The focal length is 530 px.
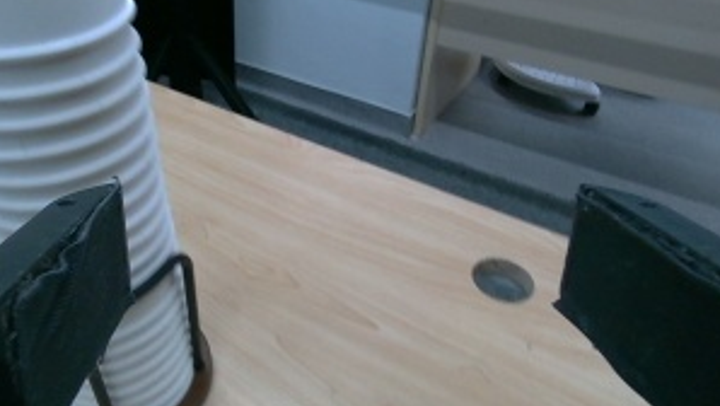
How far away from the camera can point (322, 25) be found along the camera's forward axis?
1705 millimetres

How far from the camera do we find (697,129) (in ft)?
6.33

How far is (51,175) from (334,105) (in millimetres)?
1683

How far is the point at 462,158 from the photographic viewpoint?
1.71 meters

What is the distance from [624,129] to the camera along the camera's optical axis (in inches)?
74.99

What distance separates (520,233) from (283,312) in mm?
234

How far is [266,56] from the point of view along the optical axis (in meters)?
1.87

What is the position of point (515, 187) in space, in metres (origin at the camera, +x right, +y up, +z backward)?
(0.450, 0.048, -1.598)

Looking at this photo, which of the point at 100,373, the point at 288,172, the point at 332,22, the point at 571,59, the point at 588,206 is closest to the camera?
the point at 588,206

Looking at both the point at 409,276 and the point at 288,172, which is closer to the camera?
the point at 409,276

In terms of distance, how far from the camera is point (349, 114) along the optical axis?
1.83 m

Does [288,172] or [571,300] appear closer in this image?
[571,300]

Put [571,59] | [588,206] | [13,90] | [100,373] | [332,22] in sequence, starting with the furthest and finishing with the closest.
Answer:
[332,22], [571,59], [100,373], [13,90], [588,206]

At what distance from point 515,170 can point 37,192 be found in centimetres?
159.0

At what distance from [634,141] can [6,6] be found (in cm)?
197.1

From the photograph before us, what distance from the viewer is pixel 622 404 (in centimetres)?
37.5

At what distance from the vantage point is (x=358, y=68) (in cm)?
173.5

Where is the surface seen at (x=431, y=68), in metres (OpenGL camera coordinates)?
(0.222, 0.425, -1.677)

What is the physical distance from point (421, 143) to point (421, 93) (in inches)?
6.60

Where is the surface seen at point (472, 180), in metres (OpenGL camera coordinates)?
(0.330, 0.071, -1.615)

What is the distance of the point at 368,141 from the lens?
175.0 centimetres

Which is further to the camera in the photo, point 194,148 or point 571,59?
point 571,59

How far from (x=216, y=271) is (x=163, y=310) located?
0.16m
